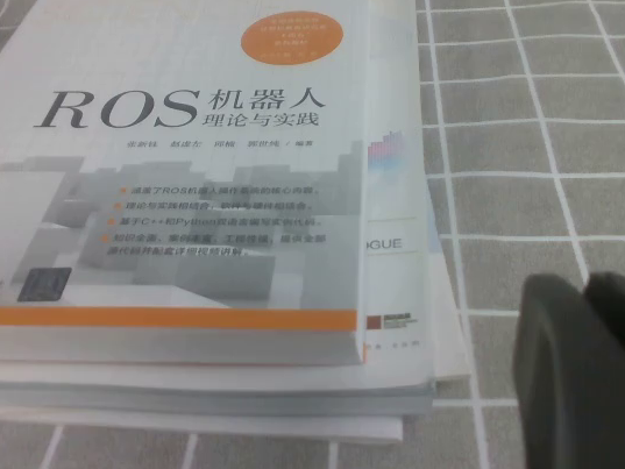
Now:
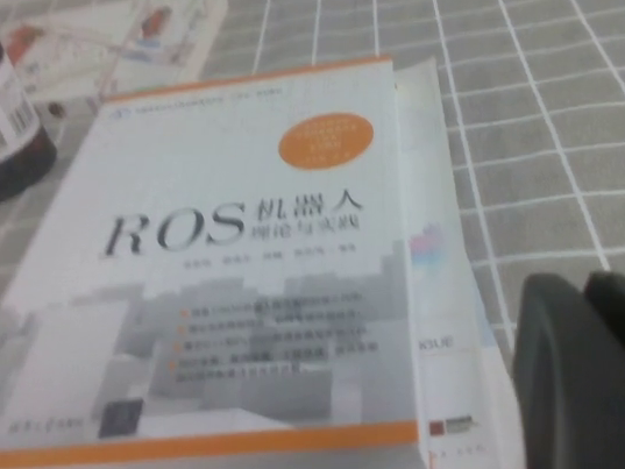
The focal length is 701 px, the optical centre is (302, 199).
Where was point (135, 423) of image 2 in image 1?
[60, 289]
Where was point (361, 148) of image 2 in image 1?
[329, 49]
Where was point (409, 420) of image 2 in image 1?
[349, 310]
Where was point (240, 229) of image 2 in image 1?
[192, 116]
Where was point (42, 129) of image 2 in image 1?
out of view
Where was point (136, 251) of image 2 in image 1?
[77, 127]
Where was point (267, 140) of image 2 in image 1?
[228, 28]
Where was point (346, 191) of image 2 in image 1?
[308, 89]
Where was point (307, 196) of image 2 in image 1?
[267, 90]
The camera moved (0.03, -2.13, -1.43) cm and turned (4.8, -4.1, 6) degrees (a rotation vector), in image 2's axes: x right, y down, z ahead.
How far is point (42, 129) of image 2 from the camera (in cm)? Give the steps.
In image 1: out of view, so can't triangulate
Estimated depth ≈ 49.5 cm
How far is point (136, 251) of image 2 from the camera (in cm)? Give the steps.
In image 1: (77, 127)
Lens distortion: small
With the camera's turn undone = (77, 127) rotated by (-4.8, 4.1, -6) degrees = (129, 207)
Shift in y = 207 - 251 = -44 px
Pixels from centre = 207 - 199 = 8 px
Depth = (focal length × move down - pixels from centre × move ahead) / shift = (701 × (-2.13) - 8 × (-1.43)) / (-44) = (-1493.13 - (-11.44)) / (-44) = -1481.69 / (-44) = 33.7 cm
